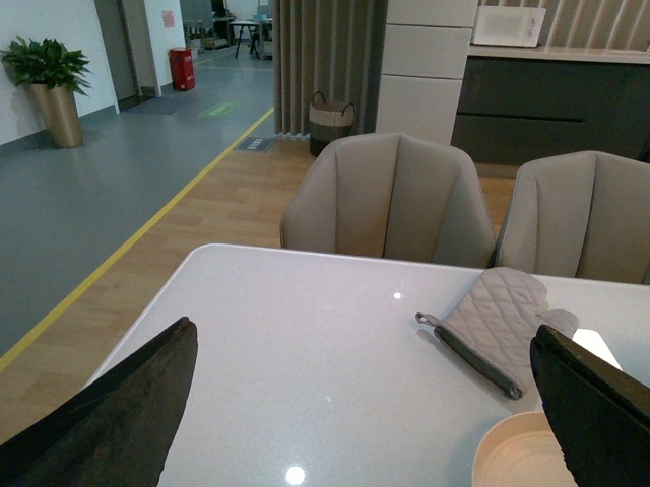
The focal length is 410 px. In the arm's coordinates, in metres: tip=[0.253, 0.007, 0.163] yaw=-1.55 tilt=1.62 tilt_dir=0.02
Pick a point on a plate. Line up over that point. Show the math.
Plate: at (518, 454)
Going straight down, the gripper lands: below the image
Gap right in the image ≈ 0.208 m
Gap up in the image ≈ 0.201 m
Image right, in the arm's axes = (cos(yaw), sin(yaw)) = (cos(-1.55), sin(-1.55)) = (0.021, -1.000)
Image up, in the arm's axes = (-sin(yaw), cos(yaw)) = (1.000, 0.021)
Move = gap right * image right + gap up * image up = 0.208 * (0.021, -1.000) + 0.201 * (1.000, 0.021) = (0.205, -0.204) m
New position = tip + move = (0.253, 0.007) + (0.205, -0.204) = (0.458, -0.197) m
Length of the move = sqrt(0.205^2 + (-0.204)^2) = 0.289 m
Lined up already (within 0.02 m)? 0.289 >= 0.02, so no
